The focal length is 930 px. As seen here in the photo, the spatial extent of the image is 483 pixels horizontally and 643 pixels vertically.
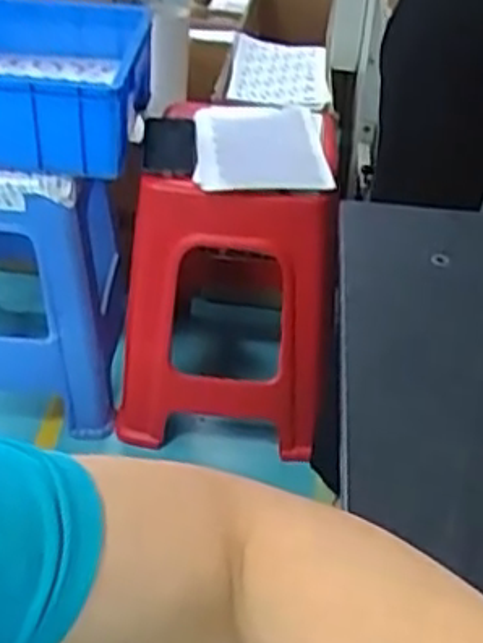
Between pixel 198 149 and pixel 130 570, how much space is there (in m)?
1.02

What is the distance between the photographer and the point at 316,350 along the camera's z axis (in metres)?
1.31

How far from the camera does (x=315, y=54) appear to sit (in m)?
1.67

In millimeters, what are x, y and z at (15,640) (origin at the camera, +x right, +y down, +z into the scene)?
(-85, 120, 342)

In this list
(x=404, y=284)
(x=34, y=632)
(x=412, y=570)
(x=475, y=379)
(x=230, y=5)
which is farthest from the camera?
(x=230, y=5)

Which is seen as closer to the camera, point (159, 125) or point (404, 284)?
point (404, 284)

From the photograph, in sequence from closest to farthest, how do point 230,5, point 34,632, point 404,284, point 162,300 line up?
1. point 34,632
2. point 404,284
3. point 162,300
4. point 230,5

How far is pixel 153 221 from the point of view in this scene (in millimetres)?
1302

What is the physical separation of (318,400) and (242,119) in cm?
42.5

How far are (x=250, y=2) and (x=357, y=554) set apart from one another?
6.119 ft

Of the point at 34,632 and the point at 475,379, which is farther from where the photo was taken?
the point at 475,379

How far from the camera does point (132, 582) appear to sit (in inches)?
14.81

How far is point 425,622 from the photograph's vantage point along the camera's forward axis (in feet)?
1.19

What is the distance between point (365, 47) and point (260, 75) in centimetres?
24.9

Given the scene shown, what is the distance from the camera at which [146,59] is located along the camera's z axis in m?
1.39

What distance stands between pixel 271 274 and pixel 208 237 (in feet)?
1.19

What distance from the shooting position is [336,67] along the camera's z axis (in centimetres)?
163.0

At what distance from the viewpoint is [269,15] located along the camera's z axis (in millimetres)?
1985

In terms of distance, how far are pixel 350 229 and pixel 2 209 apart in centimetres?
77.4

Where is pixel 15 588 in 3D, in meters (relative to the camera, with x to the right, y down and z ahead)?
(-0.084, 0.099, 0.340)

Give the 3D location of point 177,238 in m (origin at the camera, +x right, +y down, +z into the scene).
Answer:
(-0.089, -0.115, 1.303)

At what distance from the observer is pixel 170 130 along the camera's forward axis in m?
1.40

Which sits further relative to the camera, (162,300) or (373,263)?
(162,300)
